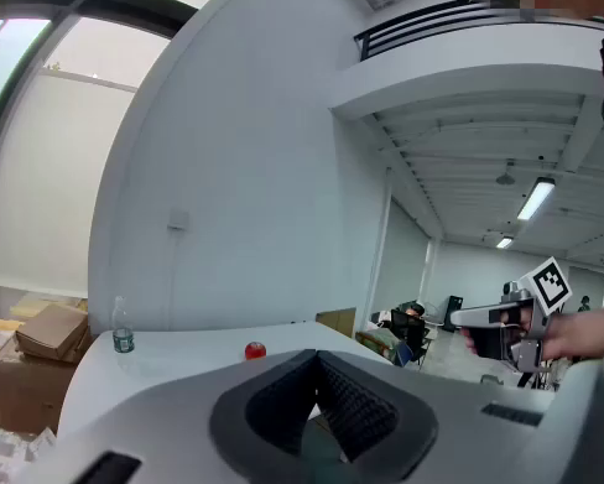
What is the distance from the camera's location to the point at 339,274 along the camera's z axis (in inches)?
63.17

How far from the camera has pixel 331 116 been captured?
1.38 meters

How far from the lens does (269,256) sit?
1097 millimetres

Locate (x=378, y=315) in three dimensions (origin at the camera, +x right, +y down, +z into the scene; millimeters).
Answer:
(1326, 1266, 2927)

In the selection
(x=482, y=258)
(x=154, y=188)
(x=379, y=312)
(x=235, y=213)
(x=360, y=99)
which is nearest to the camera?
(x=154, y=188)

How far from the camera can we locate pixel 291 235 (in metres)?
1.20

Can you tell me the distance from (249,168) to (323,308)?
3.847 feet

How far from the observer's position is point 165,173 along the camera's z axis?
27.69 inches

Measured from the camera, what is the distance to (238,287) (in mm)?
973

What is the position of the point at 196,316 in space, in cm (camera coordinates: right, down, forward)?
(-52.9, 35.4, 81.7)

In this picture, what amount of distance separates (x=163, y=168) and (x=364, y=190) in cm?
164.0

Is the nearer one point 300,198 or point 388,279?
point 300,198

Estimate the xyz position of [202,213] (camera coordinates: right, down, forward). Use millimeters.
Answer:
(-466, -139, 831)

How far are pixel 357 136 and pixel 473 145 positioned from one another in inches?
48.79

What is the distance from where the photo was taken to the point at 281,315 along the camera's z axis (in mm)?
1184

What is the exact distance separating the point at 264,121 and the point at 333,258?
1.10m

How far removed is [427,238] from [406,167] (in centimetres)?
354.7

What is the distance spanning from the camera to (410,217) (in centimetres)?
346.5

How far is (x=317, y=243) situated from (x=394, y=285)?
248.5cm

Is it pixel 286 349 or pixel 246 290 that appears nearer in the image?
pixel 286 349

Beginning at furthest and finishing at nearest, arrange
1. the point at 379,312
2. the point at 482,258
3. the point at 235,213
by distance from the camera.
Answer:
1. the point at 482,258
2. the point at 379,312
3. the point at 235,213

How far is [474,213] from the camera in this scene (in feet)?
9.68

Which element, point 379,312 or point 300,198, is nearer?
point 300,198
